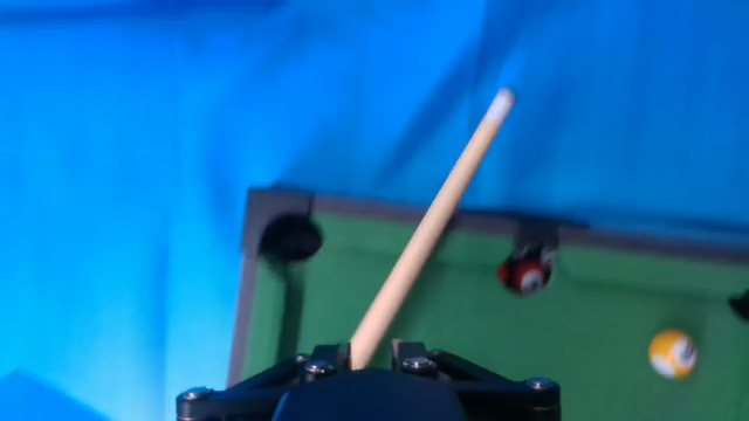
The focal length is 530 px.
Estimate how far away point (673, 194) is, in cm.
38.3
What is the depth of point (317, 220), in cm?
31.6
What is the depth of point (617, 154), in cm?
38.1
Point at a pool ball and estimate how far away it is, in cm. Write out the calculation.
Pixel: (672, 352)
Endpoints: (672, 330), (672, 378)
Size in the image = 378 - 330 = 48 px
Actual size: about 2.8 cm
Distance = focal length * actual size / size in the image = 530 * 2.8 / 48 = 30.9 cm
